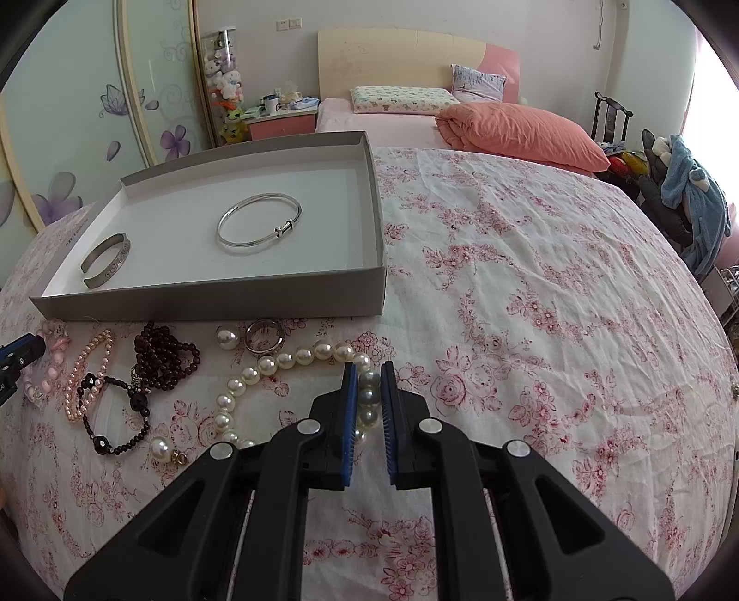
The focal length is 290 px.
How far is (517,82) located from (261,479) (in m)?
2.517

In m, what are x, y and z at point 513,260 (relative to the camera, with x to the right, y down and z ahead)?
(0.102, -0.028, 0.183)

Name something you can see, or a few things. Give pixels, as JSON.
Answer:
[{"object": "pearl necklace", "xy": [277, 365]}]

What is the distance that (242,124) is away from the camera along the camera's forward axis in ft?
5.069

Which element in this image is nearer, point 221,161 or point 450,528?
point 450,528

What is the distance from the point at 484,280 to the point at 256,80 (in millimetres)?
2233

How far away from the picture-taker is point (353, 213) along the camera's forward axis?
211 millimetres

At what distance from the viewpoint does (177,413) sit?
11.2cm

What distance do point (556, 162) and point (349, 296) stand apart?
1.178 meters

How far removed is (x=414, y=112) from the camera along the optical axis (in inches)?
54.60

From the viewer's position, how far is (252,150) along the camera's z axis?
25.9 cm

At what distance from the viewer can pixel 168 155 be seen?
1.218 metres

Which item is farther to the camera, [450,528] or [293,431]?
[293,431]

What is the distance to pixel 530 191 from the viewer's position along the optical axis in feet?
0.846

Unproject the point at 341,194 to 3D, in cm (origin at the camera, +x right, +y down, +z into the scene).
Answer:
(-2.3, -8.9, 23.0)

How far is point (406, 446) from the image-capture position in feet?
0.224

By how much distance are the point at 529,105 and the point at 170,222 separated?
2659mm

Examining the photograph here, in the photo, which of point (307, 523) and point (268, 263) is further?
point (268, 263)
